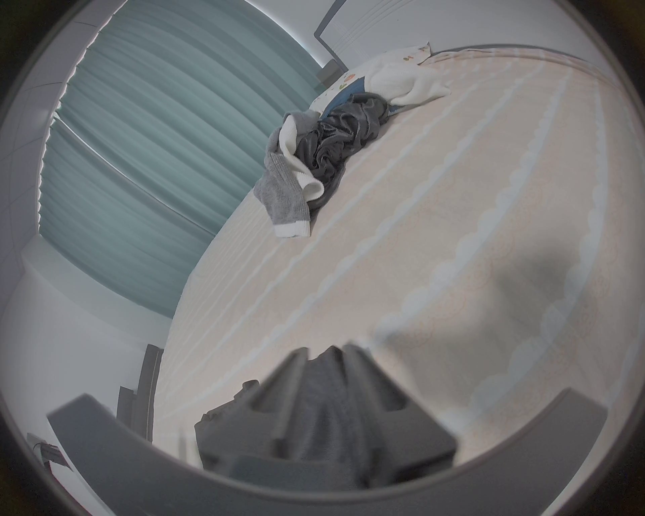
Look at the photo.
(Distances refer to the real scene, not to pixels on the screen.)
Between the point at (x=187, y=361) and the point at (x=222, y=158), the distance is 140.7 cm.
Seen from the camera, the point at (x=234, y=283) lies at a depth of 37.6 cm.
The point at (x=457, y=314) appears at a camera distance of 9.2 cm.
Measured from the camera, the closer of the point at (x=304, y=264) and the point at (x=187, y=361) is the point at (x=304, y=264).
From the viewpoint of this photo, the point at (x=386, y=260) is 14.9 cm away.
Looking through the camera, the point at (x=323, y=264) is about 20.3 cm away.
